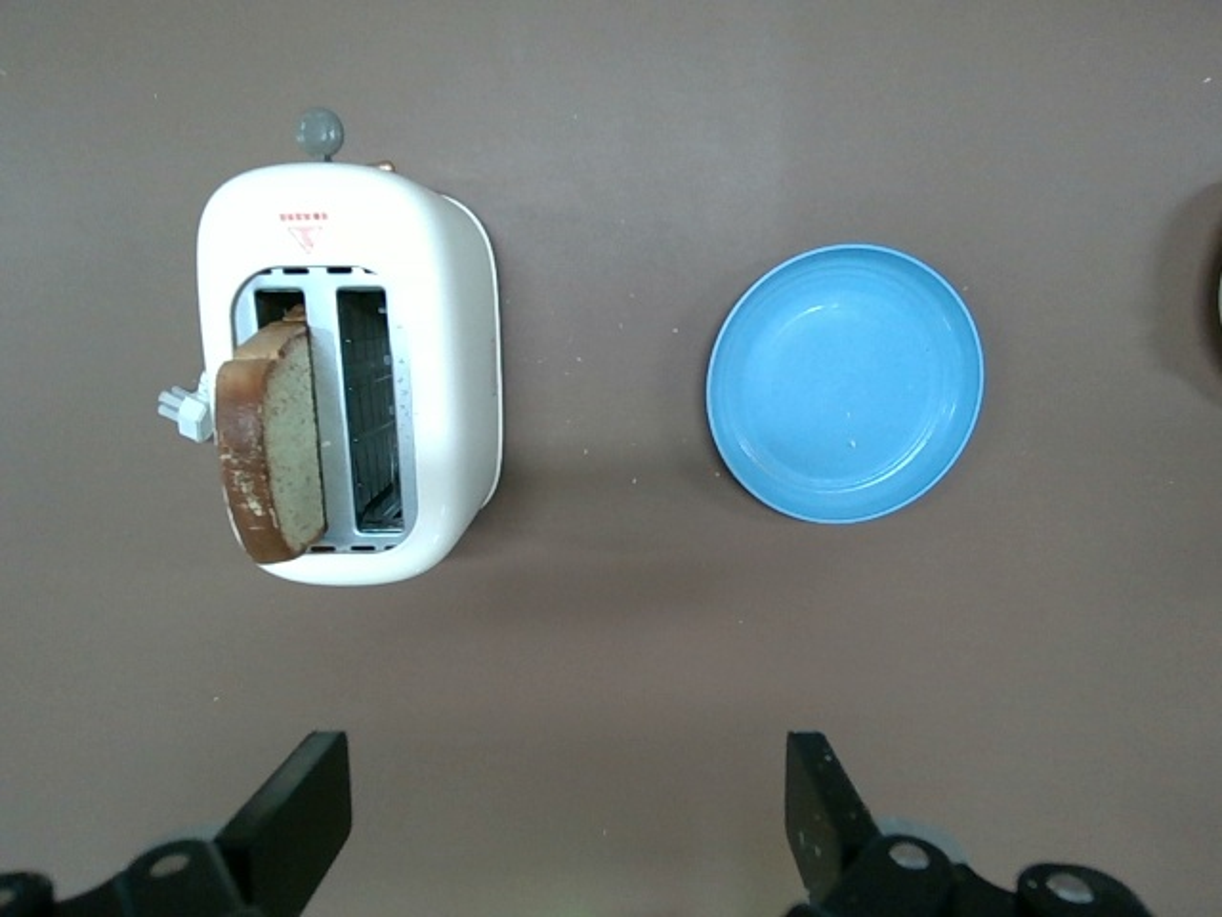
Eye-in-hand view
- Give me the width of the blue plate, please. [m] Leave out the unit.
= 0.198
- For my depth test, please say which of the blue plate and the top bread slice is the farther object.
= blue plate
